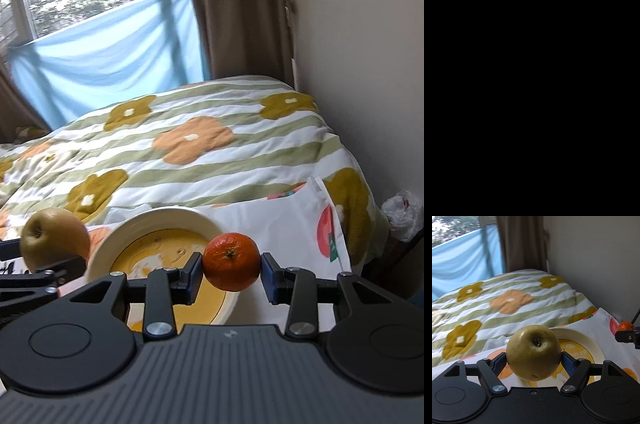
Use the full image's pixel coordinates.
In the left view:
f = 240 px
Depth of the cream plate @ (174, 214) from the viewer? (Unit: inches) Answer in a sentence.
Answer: The cream plate @ (174, 214) appears at a camera distance of 13.0 in.
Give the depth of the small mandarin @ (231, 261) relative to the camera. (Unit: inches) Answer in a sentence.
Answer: The camera is separated from the small mandarin @ (231, 261) by 4.9 in.
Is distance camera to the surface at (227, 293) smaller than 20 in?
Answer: yes
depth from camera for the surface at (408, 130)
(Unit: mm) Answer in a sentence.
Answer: Seen from the camera, the surface at (408, 130) lies at a depth of 512 mm.
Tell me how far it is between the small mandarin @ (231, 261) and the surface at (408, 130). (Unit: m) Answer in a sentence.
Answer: The small mandarin @ (231, 261) and the surface at (408, 130) are 0.732 m apart.
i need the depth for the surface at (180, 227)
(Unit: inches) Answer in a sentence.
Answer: The surface at (180, 227) appears at a camera distance of 13.1 in.
